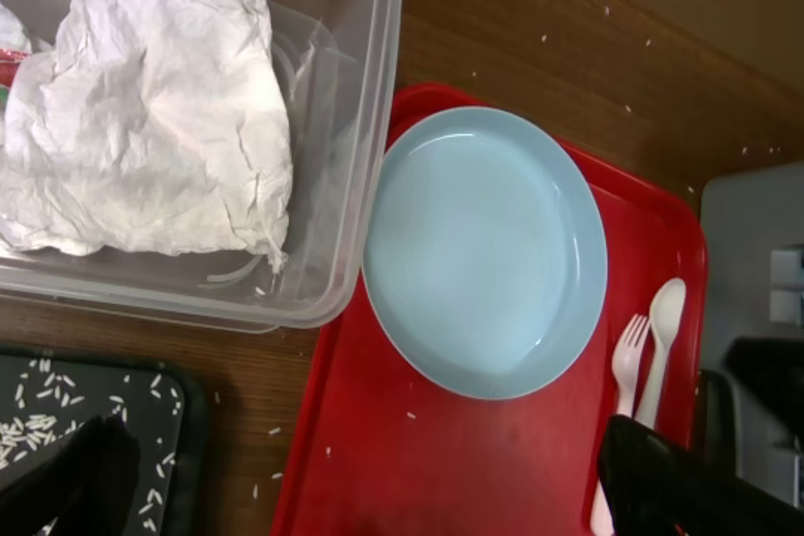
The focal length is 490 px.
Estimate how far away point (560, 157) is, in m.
0.33
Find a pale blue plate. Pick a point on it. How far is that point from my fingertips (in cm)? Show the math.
Where the fingertips would meet: pixel (364, 440), depth ~ 9.5 cm
Pale blue plate: pixel (484, 250), depth ~ 32.2 cm
Ahead = object depth - fingertip depth = 32.2 - 9.5 = 22.7 cm
Right of the fingertips ~ 7.8 cm
Down from the fingertips ~ -4.6 cm
Total distance = sqrt(ahead**2 + right**2 + down**2) = sqrt(22.7**2 + 7.8**2 + (-4.6)**2) = 24.4 cm
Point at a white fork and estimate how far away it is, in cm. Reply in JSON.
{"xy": [627, 355], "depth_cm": 35.3}
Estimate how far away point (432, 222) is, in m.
0.31
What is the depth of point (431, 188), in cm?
31.1
